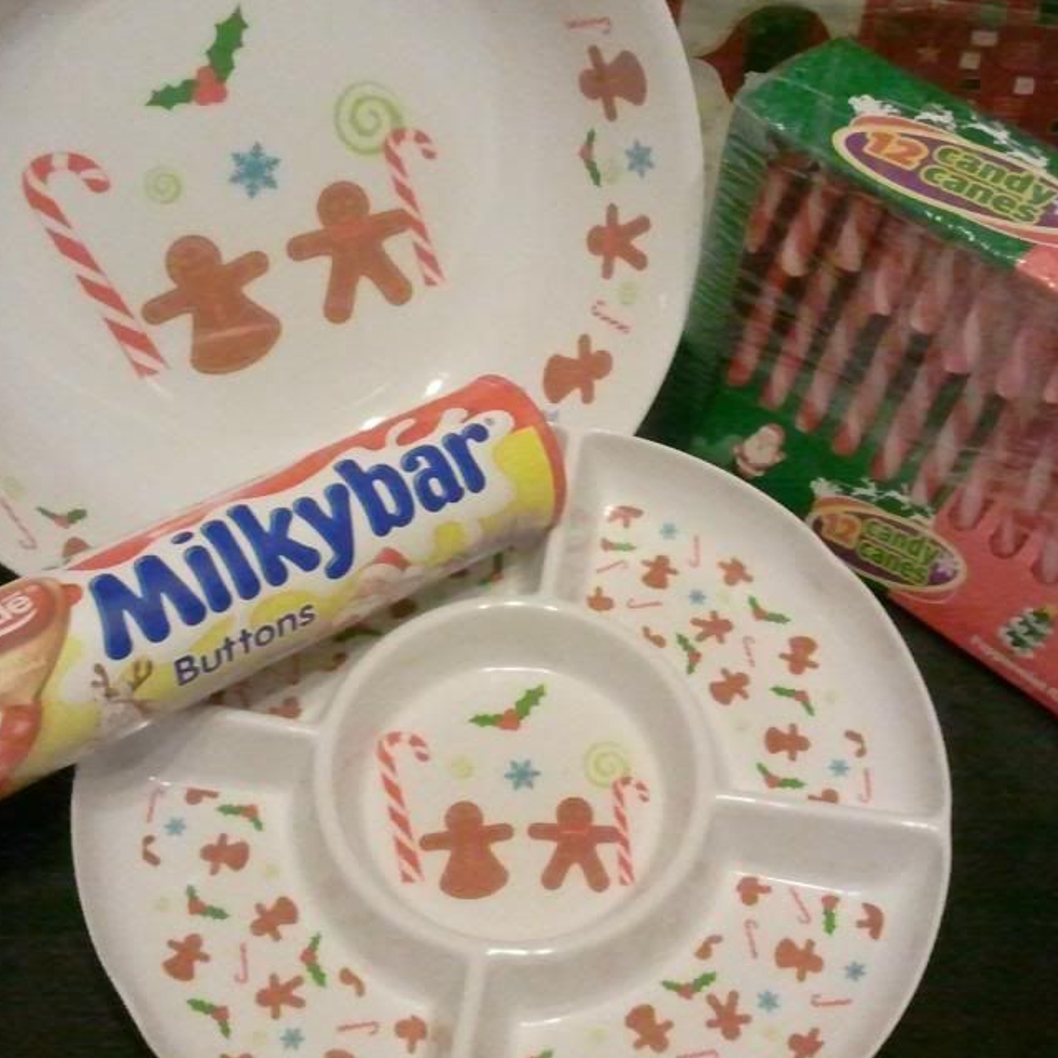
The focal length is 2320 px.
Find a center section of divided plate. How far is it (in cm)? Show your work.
Pixel: (511, 772)
Opposite edges: (321, 786), (705, 762)
Apparent size = sqrt((705 - 321)^2 + (786 - 762)^2) = 385 px
True size: about 10.9 cm
Depth = focal length * true size / apparent size = 2320 * 10.9 / 385 = 65.7 cm
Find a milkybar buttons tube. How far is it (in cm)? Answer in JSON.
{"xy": [200, 597], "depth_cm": 62.3}
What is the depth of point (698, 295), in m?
0.714
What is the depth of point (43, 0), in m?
0.634
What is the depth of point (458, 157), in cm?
69.4
